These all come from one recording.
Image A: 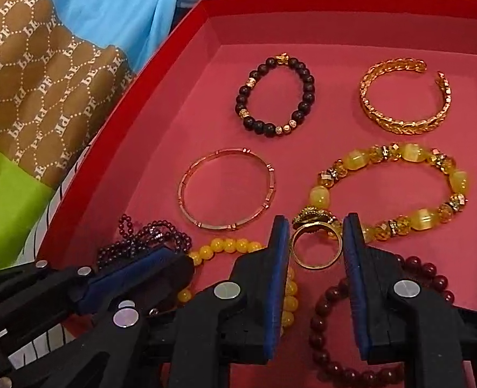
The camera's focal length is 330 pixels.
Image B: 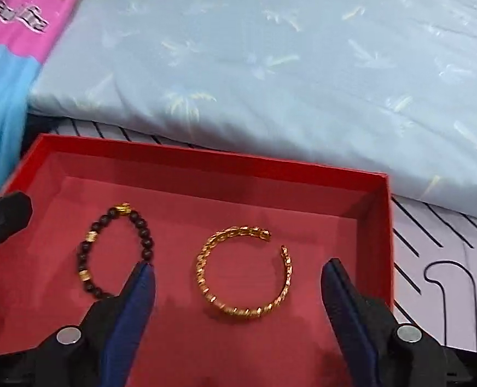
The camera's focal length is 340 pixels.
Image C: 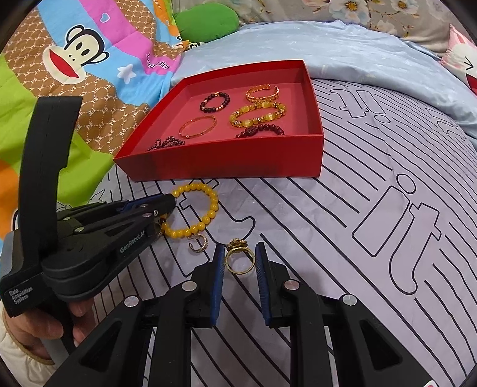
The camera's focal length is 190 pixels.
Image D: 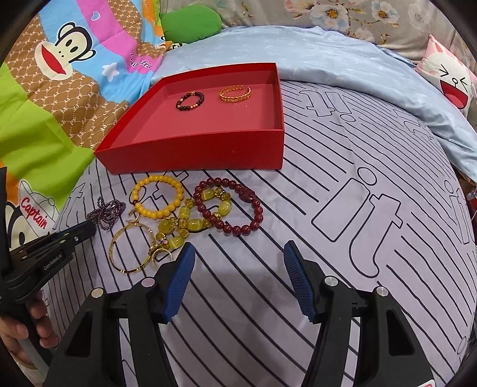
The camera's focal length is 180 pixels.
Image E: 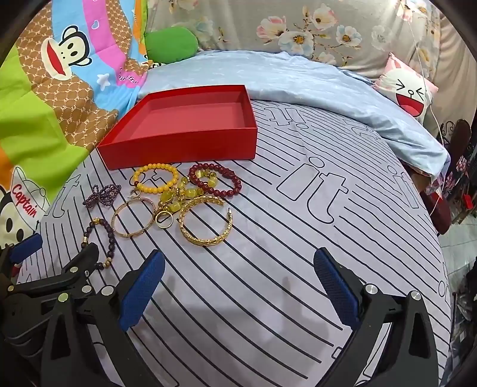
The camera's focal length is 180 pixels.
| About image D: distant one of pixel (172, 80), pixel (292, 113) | Pixel (172, 80) |
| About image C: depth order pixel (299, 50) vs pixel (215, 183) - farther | Pixel (299, 50) |
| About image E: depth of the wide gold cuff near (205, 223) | 20 centimetres |
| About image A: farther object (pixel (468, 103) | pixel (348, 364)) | Pixel (468, 103) |
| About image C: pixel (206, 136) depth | 26 centimetres |
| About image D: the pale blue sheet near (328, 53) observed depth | 36 centimetres |
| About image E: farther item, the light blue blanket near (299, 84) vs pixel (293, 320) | The light blue blanket near (299, 84) |
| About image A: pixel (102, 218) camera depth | 21 centimetres |
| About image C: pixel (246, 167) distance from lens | 18 centimetres |
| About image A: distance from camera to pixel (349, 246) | 10 centimetres |
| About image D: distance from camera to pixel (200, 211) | 16 centimetres |
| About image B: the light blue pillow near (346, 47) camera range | 28 centimetres |
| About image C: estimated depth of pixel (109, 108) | 33 centimetres |
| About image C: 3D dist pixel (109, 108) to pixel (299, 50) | 46 centimetres |
